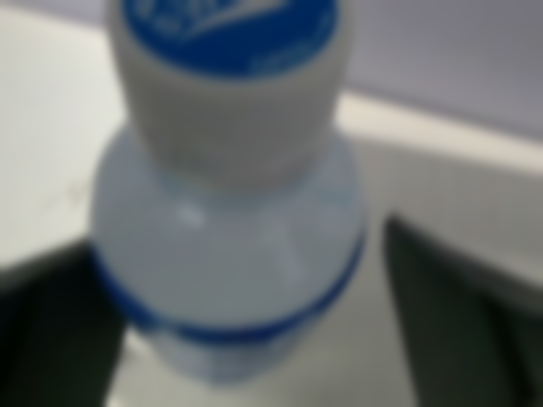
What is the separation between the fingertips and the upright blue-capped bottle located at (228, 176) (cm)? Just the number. 8.1
